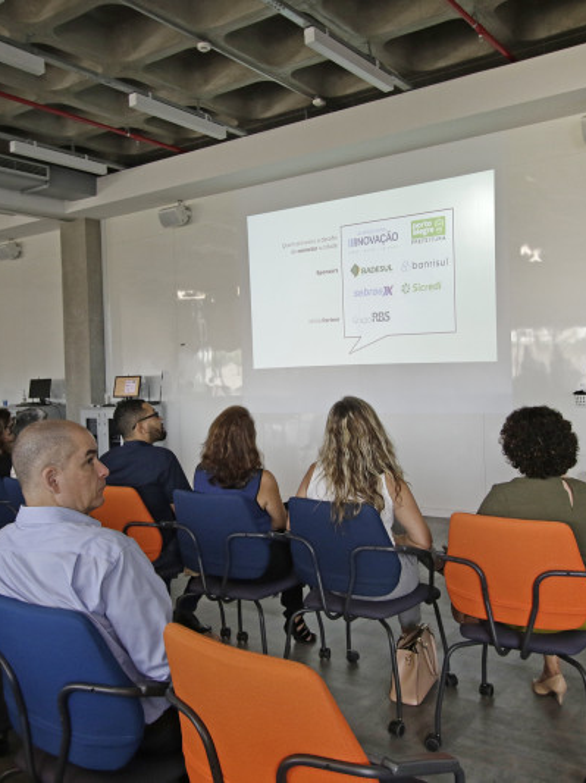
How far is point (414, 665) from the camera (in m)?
2.727
